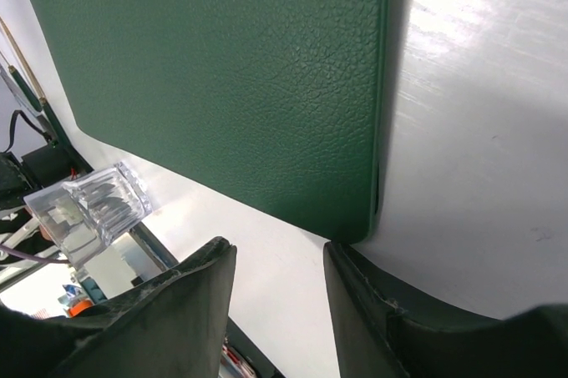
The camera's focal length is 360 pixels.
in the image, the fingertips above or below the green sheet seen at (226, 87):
below
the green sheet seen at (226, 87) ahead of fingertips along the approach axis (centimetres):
4.0
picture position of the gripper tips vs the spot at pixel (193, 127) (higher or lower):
lower
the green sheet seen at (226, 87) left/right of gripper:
left
